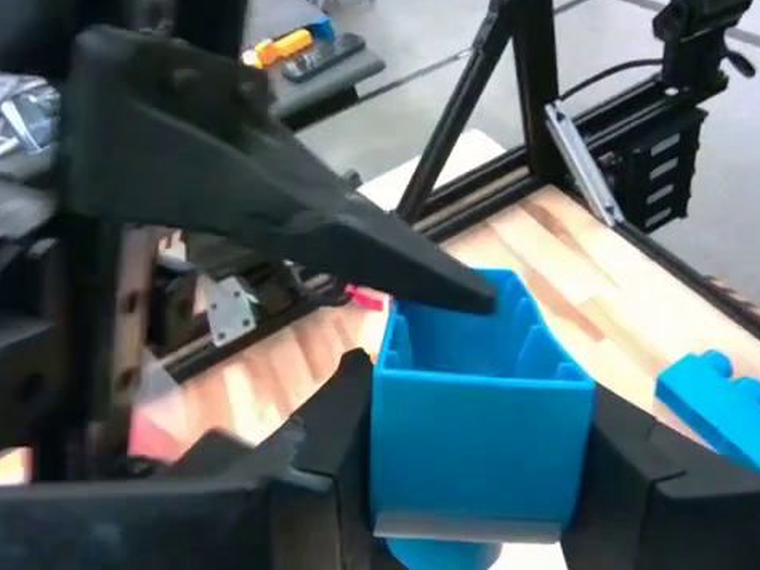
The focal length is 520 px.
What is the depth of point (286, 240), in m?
0.094
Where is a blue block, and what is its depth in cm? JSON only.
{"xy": [481, 387], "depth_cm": 7.4}
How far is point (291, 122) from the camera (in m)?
0.945
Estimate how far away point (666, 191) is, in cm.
73.5
